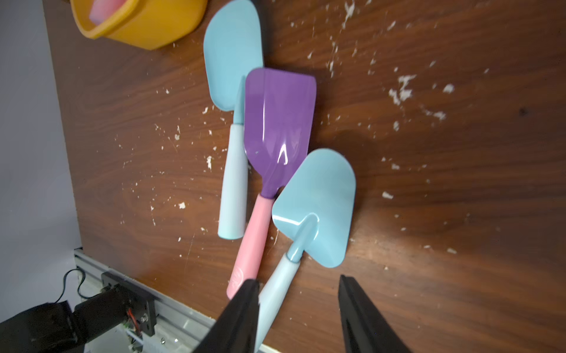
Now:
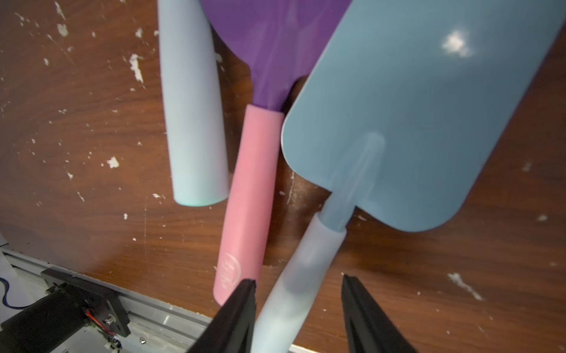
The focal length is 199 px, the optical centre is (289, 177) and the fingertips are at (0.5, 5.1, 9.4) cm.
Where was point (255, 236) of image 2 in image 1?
[253, 260]
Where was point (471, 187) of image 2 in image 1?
[346, 247]
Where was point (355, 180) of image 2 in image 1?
[303, 236]
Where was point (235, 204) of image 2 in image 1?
[246, 241]
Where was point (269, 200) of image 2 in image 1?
[264, 242]
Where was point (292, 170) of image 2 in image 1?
[276, 227]
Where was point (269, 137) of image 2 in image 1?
[267, 210]
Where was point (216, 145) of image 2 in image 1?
[242, 210]
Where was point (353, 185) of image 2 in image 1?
[303, 239]
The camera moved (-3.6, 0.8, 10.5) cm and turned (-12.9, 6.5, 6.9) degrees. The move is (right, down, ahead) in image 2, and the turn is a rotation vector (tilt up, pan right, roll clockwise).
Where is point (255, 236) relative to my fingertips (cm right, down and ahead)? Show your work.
Same point in image 1: (253, 260)
Lens distortion: small, but non-square pixels can throw off triangulation
Depth ≈ 10.2 cm
Right of the camera ≈ -1.8 cm
Down from the camera ≈ 2.8 cm
Offset = (right, down, depth) − fingertips = (-1.8, 2.8, 10.2) − (0.5, 5.1, 9.4) = (-2.3, -2.3, 0.8) cm
Between the fingers? no
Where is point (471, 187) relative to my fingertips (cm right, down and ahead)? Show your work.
Same point in image 1: (346, 247)
Lens distortion: small
Corrected for the turn = (346, 247) rotated by (12.9, -6.5, -6.9) degrees = (325, 193)
Parallax in x = 325 − 471 = -146 px
Pixels from centre = 325 − 289 = 36 px
Depth = (focal length × move right − pixels from centre × move ahead) ÷ parallax = (199 × (-3.6) − 36 × 10.5) ÷ (-146) = (-716.4 − 378) ÷ (-146) = -1094.4 ÷ (-146) = 7.5 cm
Right of the camera = (x − centre x) × depth ÷ focal length = (471 − 289) × 7.5 ÷ 199 = 6.9 cm
Down from the camera = (y − centre y) × depth ÷ focal length = (187 − 177) × 7.5 ÷ 199 = 0.4 cm
Offset = (right, down, depth) − fingertips = (6.9, 0.4, 7.5) − (0.5, 5.1, 9.4) = (6.4, -4.7, -1.9) cm
Between the fingers? no
